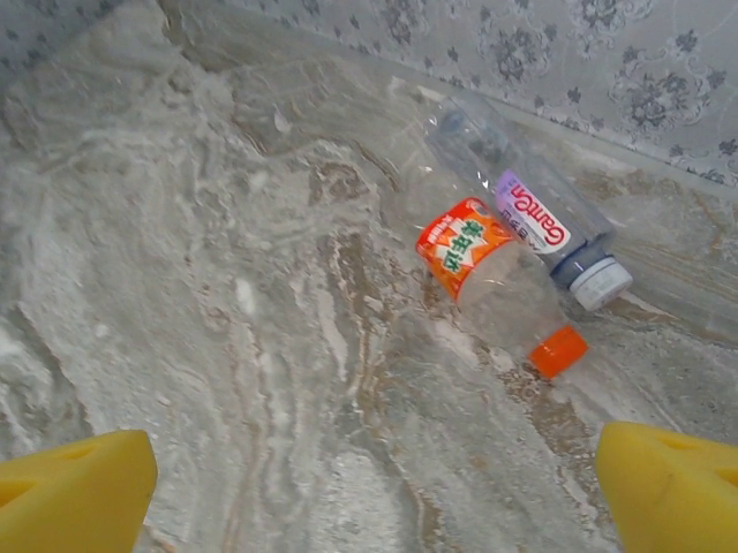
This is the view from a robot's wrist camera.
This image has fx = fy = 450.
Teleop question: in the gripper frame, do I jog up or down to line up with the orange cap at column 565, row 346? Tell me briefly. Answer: The gripper should go down.
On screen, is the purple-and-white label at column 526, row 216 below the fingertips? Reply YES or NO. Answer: NO.
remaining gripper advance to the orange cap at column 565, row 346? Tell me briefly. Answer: Something like 13.7 cm.
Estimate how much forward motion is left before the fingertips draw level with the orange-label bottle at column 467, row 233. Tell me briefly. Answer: 18.3 cm along the approach axis.
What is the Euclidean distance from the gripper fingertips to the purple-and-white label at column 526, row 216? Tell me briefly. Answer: My estimate: 22.0 cm.
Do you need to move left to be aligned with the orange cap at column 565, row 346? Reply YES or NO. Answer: NO
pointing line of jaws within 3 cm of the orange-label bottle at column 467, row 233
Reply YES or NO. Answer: NO
